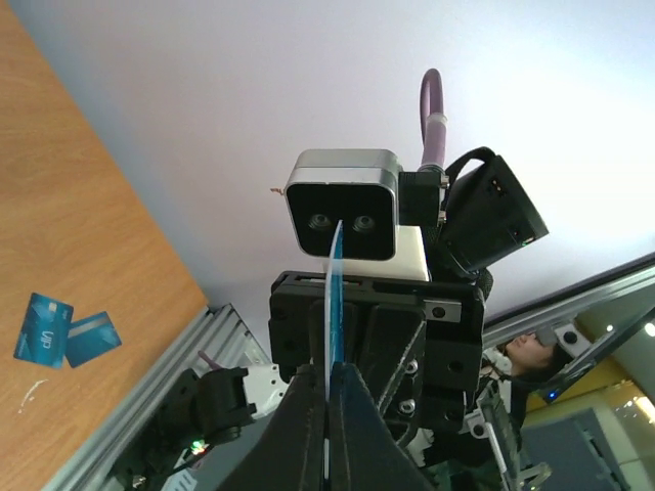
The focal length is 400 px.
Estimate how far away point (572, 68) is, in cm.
63.8
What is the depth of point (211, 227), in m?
0.795
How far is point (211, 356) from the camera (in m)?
0.719
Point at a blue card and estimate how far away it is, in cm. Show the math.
Pixel: (42, 338)
Opposite edges: (36, 362), (55, 300)
Span in pixels = sqrt((55 - 36)^2 + (362 - 300)^2) = 65 px
True span: about 7.9 cm
Depth = focal length * true span / span in pixels = 400 * 7.9 / 65 = 48.6 cm
